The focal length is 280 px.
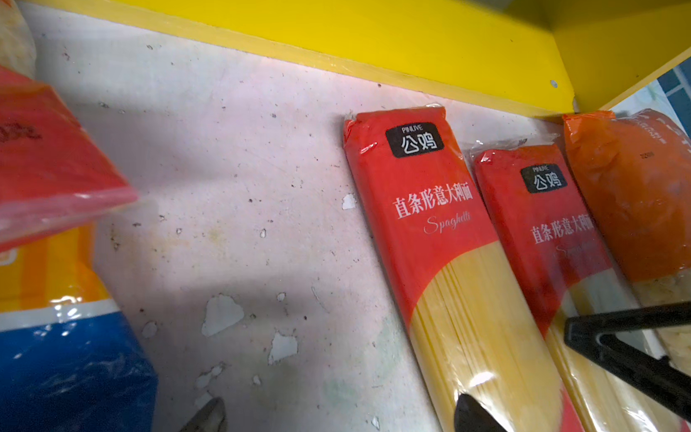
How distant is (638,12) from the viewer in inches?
10.92

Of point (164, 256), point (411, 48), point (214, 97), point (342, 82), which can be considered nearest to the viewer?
point (164, 256)

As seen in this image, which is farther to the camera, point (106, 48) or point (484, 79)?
point (484, 79)

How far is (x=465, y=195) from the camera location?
0.605 ft

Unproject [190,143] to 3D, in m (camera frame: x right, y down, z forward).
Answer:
(-0.091, -0.039, 0.167)

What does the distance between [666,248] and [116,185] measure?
359 millimetres

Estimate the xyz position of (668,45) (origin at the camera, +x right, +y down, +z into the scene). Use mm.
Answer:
(268, -131, 256)

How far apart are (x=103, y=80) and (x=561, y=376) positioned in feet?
1.046

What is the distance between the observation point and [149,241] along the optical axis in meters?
0.140

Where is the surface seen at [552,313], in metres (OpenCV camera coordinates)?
(0.135, 0.060, 0.181)

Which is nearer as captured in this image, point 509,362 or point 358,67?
point 509,362

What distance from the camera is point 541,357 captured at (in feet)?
0.530

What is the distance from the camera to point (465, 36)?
11.24 inches

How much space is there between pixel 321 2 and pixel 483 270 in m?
0.221

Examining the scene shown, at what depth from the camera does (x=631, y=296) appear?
0.247 metres

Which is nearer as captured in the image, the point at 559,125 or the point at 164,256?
the point at 164,256

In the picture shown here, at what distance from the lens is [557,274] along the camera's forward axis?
0.629 feet

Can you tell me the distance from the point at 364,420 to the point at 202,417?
0.095 m

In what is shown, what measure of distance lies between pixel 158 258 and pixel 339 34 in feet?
0.639

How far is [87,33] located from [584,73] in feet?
1.391

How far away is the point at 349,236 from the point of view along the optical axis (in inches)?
7.04

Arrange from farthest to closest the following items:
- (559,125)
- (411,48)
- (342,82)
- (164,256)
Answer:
1. (559,125)
2. (411,48)
3. (342,82)
4. (164,256)

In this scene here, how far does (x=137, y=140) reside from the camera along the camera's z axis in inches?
6.17
